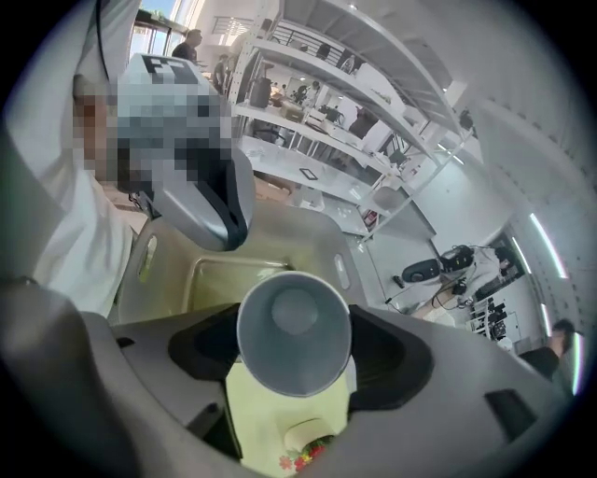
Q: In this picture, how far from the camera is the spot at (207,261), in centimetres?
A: About 39.9 centimetres.
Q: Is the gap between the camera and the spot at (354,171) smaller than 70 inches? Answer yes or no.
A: no
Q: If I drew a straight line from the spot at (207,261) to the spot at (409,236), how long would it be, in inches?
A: They're about 166.6 inches apart.
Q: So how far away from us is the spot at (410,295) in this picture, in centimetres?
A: 194.2 centimetres.
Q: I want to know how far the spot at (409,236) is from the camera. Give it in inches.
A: Approximately 123.1 inches.
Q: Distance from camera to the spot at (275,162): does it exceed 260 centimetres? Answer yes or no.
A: no
